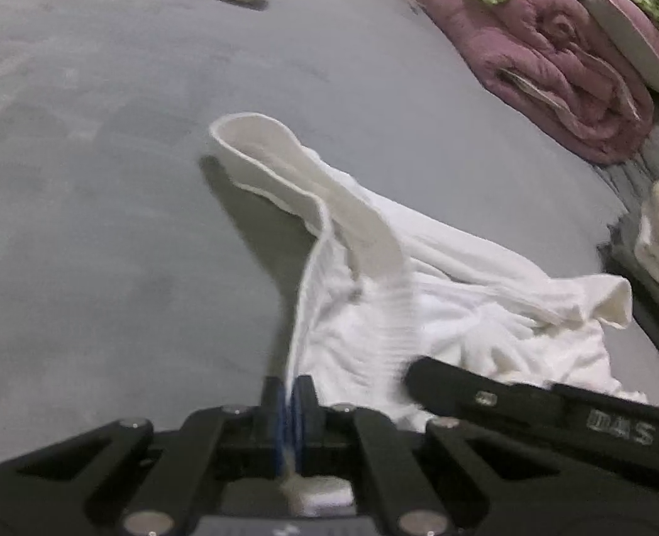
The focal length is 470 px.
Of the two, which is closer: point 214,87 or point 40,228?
point 40,228

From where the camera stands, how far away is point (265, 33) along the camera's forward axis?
17.08 inches

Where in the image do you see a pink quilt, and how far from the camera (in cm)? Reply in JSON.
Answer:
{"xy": [559, 65], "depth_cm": 87.5}

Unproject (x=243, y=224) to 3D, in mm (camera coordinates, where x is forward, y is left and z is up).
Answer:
(230, 43, 21)

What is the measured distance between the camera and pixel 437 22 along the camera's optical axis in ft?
3.70

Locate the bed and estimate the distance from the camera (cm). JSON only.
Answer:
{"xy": [7, 134], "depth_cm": 18.0}

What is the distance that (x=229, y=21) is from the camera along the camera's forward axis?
410mm

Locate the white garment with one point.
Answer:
[421, 311]

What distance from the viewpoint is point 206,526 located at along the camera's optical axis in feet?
0.19

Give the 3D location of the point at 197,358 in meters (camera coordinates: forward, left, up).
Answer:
(0.169, 0.049, -0.034)

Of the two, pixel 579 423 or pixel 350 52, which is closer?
pixel 579 423

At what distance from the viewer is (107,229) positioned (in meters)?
0.18

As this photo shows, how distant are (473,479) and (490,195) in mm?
433

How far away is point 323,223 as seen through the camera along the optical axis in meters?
0.22

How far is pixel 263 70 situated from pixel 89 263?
0.27 metres

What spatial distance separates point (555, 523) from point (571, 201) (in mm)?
724

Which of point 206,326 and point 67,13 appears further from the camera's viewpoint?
point 67,13

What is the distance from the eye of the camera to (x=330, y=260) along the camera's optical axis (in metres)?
0.22

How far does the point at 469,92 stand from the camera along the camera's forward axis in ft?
2.49

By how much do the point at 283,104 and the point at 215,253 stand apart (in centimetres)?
18.1
